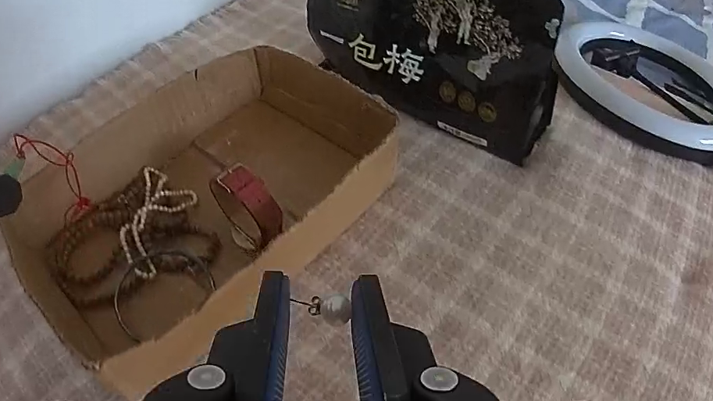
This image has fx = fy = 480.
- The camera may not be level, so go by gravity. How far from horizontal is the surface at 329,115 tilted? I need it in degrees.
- 81°
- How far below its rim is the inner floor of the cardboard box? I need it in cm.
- 5.8 cm
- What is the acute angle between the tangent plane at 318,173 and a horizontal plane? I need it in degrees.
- 1°
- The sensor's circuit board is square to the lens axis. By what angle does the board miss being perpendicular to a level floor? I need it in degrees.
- 50°
